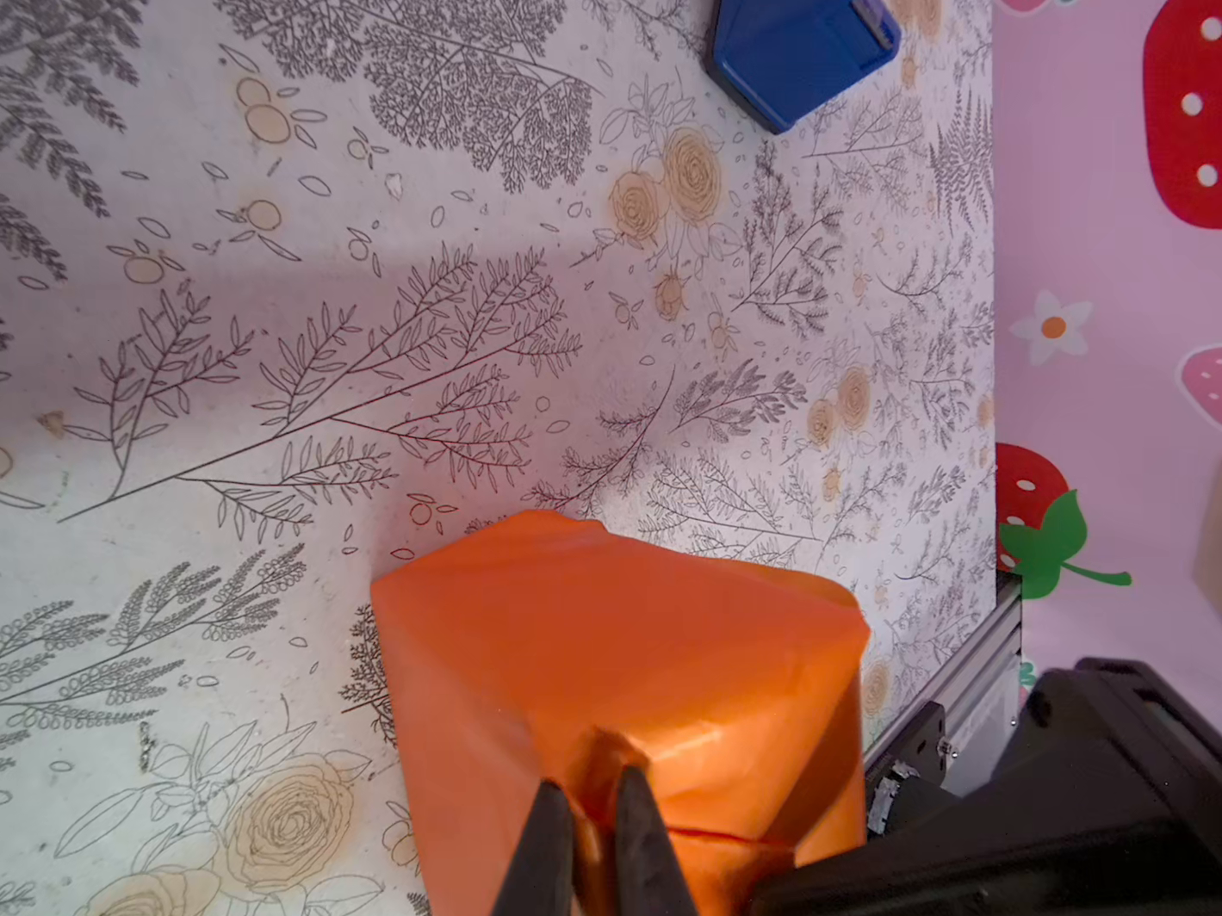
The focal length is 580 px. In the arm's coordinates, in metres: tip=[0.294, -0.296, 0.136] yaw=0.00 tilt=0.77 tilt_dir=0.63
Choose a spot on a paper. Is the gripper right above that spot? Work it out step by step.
Paper: pixel (617, 641)
Where the gripper would land: (499, 710)
Gap right in the picture ≈ 0.022 m
Gap up in the picture ≈ 0.012 m
Picture right, in the arm's axes = (cos(yaw), sin(yaw)) = (cos(0.00), sin(0.00)) = (1.000, 0.000)
Picture up, in the arm's axes = (-sin(yaw), cos(yaw)) = (0.000, 1.000)
Move = gap right · picture right + gap up · picture up = 0.022 · (1.000, 0.000) + 0.012 · (0.000, 1.000) = (0.022, 0.012) m
Goal = tip + move = (0.294, -0.296) + (0.022, 0.012) = (0.316, -0.284) m
Length of the move = √(0.022² + 0.012²) = 0.025 m
Lined up (within 0.02 m)? 0.025 ≥ 0.02, so no
